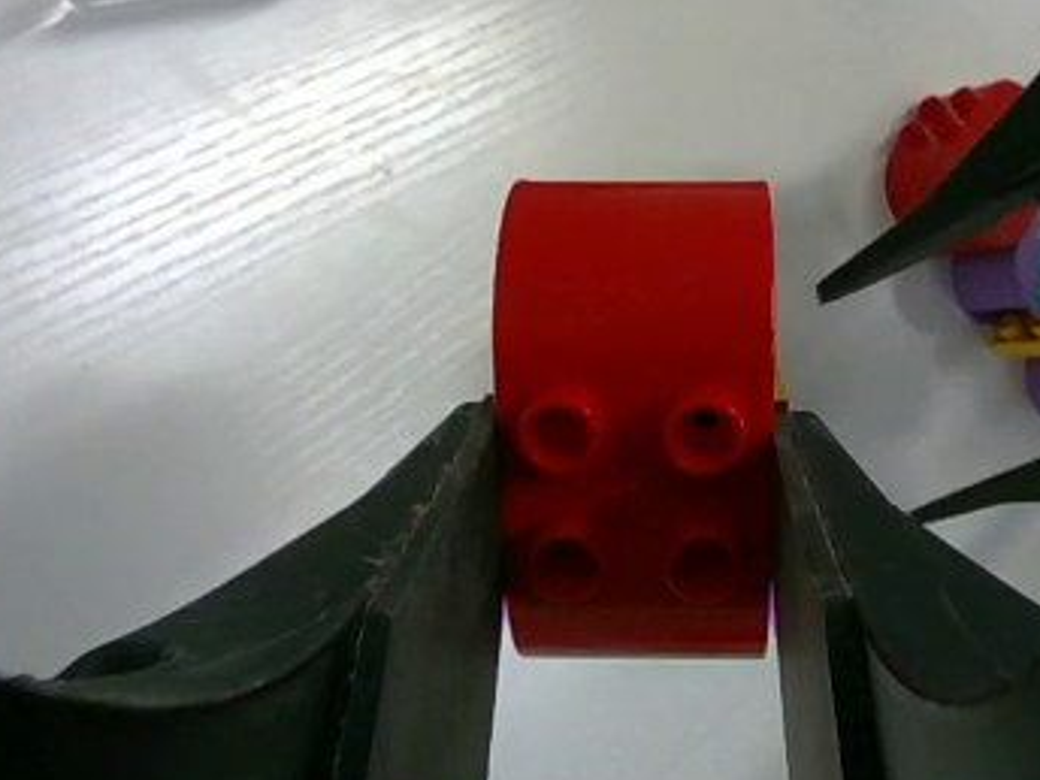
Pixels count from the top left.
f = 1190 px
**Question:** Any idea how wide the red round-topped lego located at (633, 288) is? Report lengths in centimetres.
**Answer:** Around 3.2cm.

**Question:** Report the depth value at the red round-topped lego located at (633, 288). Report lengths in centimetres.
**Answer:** Around 13.6cm.

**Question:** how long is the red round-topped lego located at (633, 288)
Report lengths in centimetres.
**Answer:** Around 5.6cm.

